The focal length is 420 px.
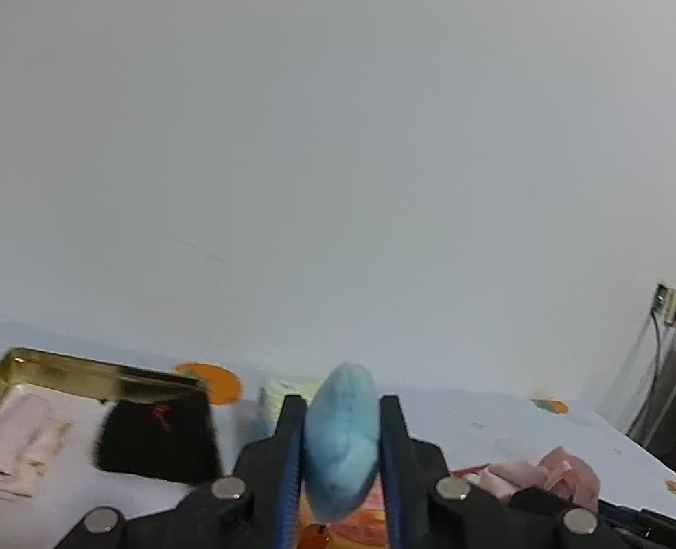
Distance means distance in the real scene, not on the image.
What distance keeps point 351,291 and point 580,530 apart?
1.589ft

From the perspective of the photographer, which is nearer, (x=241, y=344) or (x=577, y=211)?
(x=241, y=344)

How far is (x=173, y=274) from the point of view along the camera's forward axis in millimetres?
473

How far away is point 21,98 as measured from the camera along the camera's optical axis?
14.31 inches

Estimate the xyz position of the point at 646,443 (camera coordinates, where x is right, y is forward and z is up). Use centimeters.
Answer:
(88.9, 89.0, -46.5)

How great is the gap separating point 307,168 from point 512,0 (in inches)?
15.89

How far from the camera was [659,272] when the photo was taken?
2.407 ft

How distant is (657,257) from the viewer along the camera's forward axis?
0.717 m

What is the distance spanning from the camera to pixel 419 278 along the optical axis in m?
0.563

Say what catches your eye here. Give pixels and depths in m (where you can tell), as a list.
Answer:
- orange bead charm (315, 545)
- folded pink cloth (9, 445): 0.206 m
- black cloth (160, 445): 0.283 m

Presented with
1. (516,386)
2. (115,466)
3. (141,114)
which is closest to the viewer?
(115,466)

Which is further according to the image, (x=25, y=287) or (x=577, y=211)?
(x=577, y=211)

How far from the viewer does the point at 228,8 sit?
41.0cm

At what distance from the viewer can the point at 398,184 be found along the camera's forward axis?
1.708ft

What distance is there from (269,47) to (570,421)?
2.414ft

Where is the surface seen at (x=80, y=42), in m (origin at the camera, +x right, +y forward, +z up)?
(-0.299, 0.370, 0.278)

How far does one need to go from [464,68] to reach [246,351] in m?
0.473

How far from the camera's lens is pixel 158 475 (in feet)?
0.876
